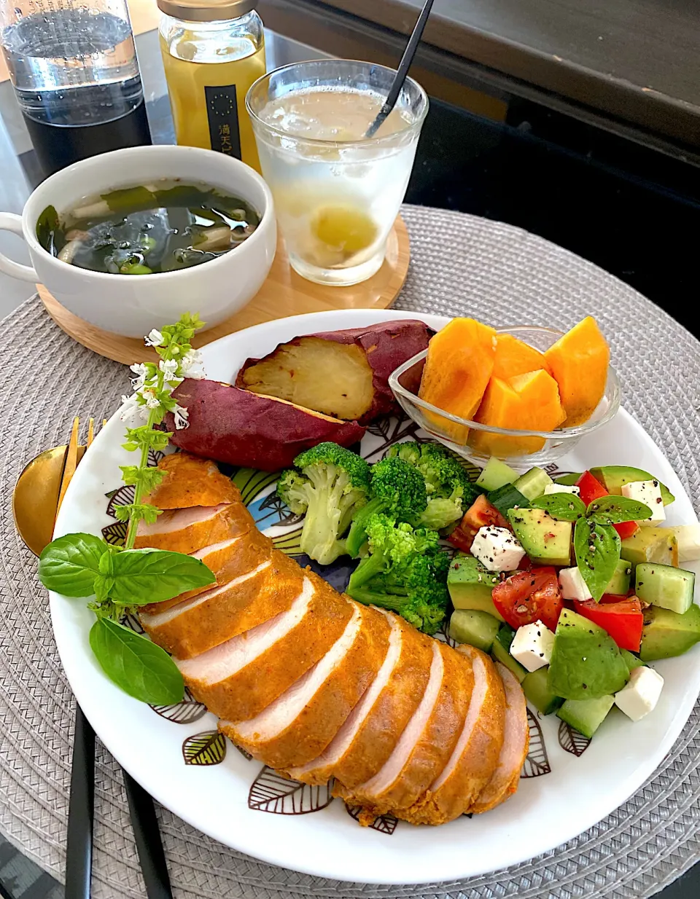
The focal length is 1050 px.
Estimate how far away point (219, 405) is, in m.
0.423
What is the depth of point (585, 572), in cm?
37.7
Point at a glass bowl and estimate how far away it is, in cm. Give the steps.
Position in the image: (500, 438)
Endpoints: (401, 407), (607, 422)
Size in pixels = √((607 - 401)² + (422 - 407)²) = 207 px
True size ≈ 8.5 cm
Depth = focal length × true size / size in pixels = 1050 × 8.5 / 207 = 43.1 cm
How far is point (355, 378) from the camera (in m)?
0.448
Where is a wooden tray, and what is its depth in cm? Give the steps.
Position in the image: (261, 304)
Endpoints: (69, 334), (407, 269)
Size in pixels = √((407 - 69)² + (334 - 269)²) = 344 px
True size ≈ 16.8 cm
Depth = focal length × true size / size in pixels = 1050 × 16.8 / 344 = 51.3 cm
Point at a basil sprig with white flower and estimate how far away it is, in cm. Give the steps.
Position in the image: (125, 562)
Endpoints: (117, 683), (165, 327)
Size in pixels = √((165 - 117)² + (683 - 327)²) = 359 px
True size ≈ 12.6 cm
Depth = focal length × true size / size in pixels = 1050 × 12.6 / 359 = 36.9 cm
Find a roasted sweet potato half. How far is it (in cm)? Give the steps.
Position in the image: (251, 427)
Endpoints: (166, 416), (361, 438)
Size in pixels = √((361 - 166)² + (438 - 416)²) = 196 px
True size ≈ 7.9 cm
Depth = focal length × true size / size in pixels = 1050 × 7.9 / 196 = 42.3 cm
